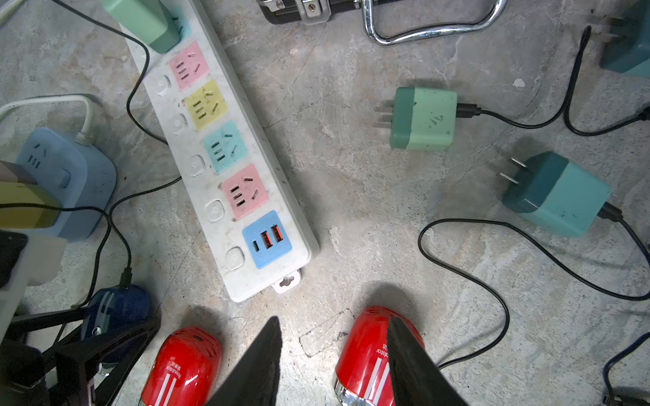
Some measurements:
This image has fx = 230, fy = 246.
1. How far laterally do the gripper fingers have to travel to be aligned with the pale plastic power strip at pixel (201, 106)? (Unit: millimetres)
left by 117
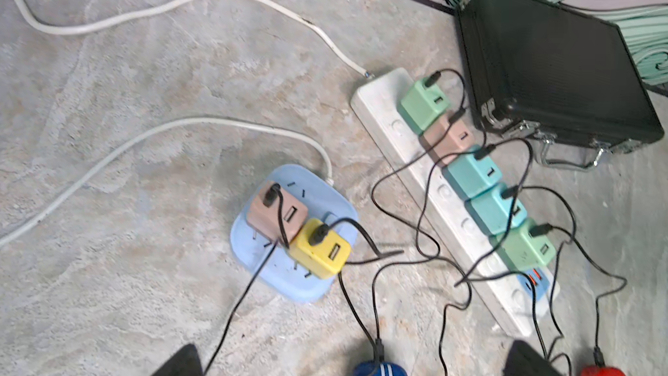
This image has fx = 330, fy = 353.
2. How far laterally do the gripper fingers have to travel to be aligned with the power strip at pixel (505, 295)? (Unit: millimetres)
right by 154
